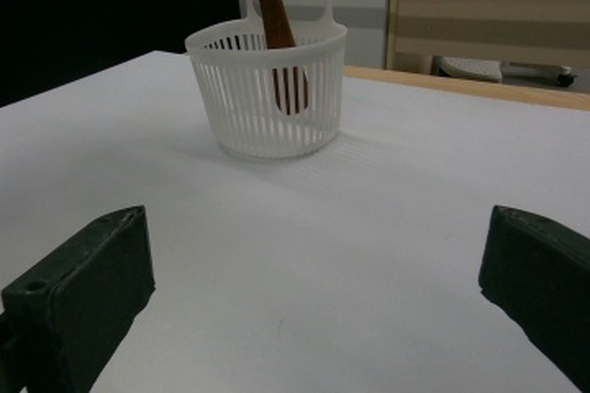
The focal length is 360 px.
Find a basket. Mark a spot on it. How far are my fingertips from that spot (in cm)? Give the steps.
Where the fingertips would meet: pixel (310, 216), depth ≈ 11.2 cm
Basket: pixel (271, 90), depth ≈ 27.3 cm
Ahead = object depth - fingertip depth = 27.3 - 11.2 = 16.1 cm
Right of the fingertips ≈ -1.8 cm
Down from the fingertips ≈ -8.7 cm
Straight-line distance = √(ahead² + right² + down²) = √(16.1² + (-1.8)² + (-8.7)²) = 18.4 cm
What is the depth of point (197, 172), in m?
0.314
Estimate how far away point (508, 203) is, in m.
0.241
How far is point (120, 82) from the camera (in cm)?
54.2
